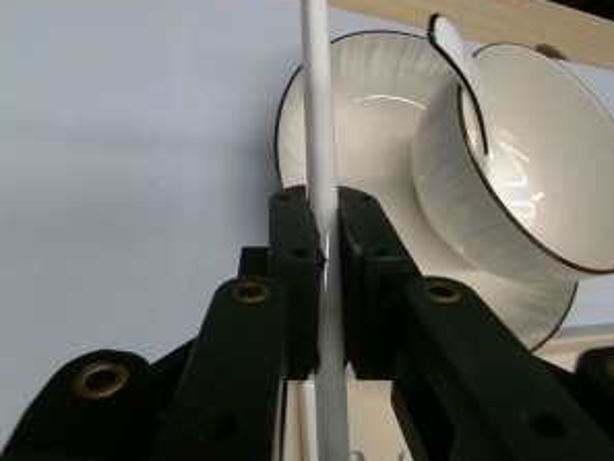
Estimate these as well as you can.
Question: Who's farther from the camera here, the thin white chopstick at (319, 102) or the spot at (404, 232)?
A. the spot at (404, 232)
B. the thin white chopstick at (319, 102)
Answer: A. the spot at (404, 232)

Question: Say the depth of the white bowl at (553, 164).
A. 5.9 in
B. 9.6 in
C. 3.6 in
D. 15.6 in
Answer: B. 9.6 in

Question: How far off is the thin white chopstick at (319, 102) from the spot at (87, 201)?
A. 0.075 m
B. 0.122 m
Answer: B. 0.122 m

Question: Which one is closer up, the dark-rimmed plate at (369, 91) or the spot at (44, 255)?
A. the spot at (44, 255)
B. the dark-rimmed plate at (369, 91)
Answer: A. the spot at (44, 255)

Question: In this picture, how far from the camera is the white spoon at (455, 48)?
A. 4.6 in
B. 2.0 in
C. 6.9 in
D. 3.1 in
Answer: C. 6.9 in

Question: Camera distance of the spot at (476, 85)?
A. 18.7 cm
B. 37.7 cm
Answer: A. 18.7 cm

